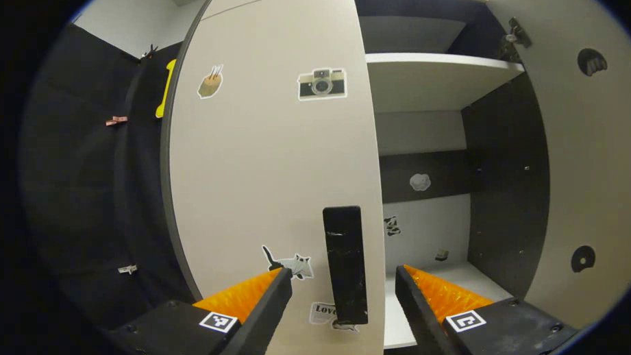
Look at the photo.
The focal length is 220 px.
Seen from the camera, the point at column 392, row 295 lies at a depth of 39.4 cm.
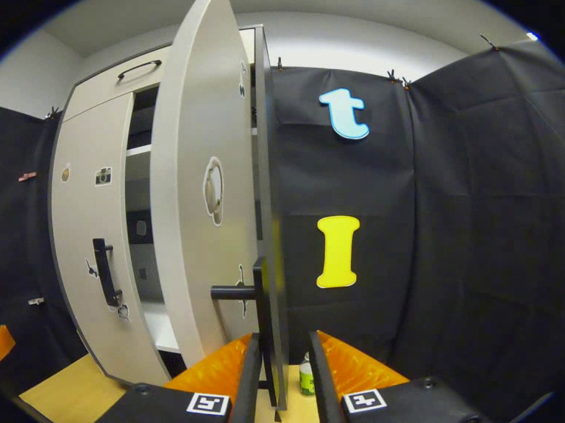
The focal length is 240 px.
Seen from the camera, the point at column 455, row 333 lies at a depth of 55.0 cm.
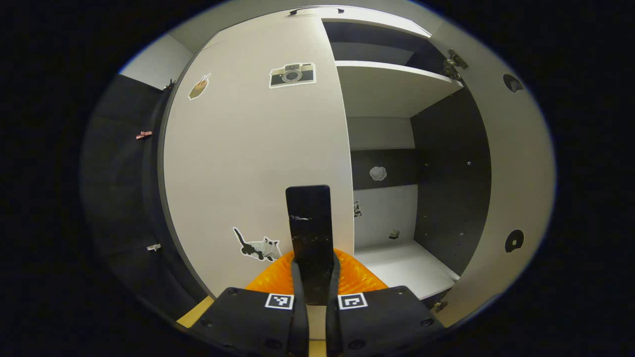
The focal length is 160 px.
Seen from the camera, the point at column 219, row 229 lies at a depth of 15.3 cm.
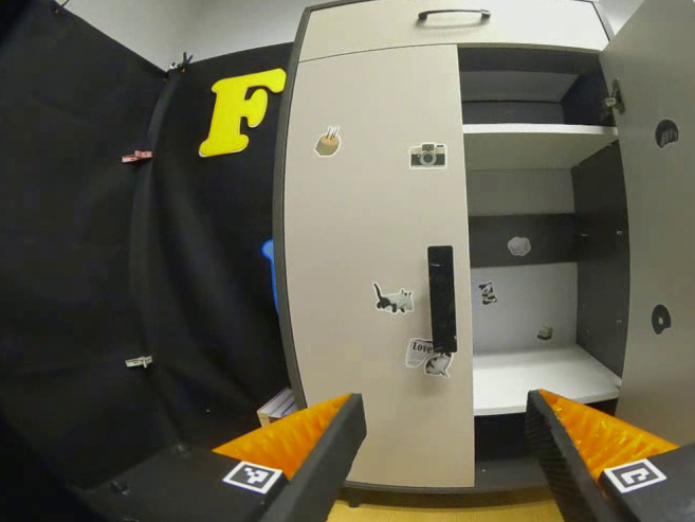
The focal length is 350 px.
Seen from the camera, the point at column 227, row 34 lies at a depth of 111.8 cm.
